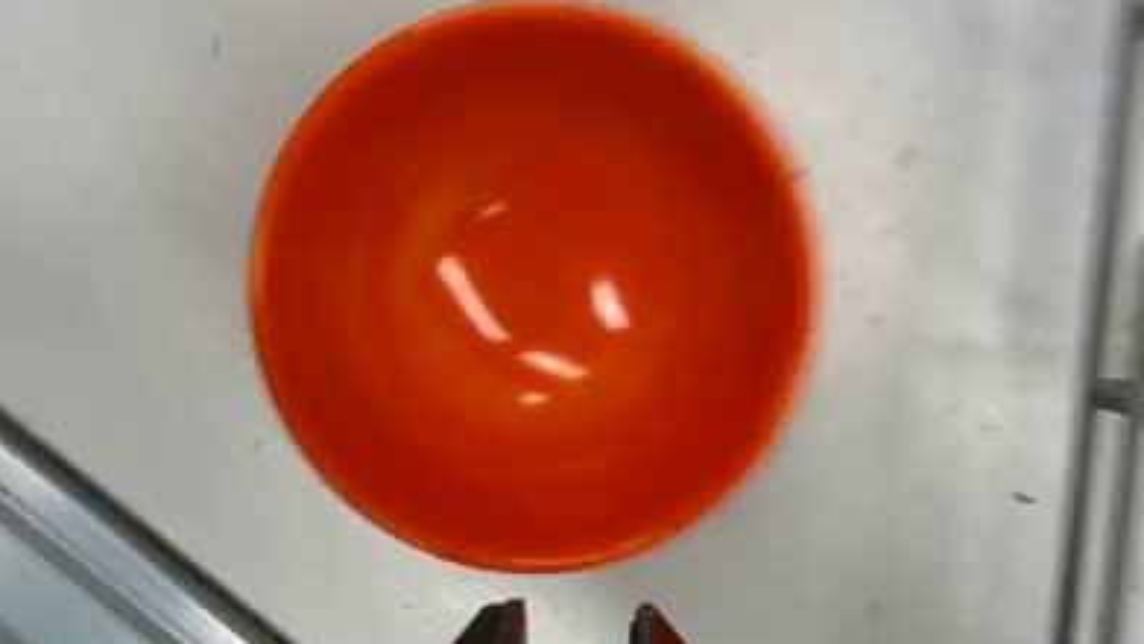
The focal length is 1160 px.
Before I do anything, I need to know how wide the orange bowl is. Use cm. 10.9
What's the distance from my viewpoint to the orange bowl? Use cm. 26.1
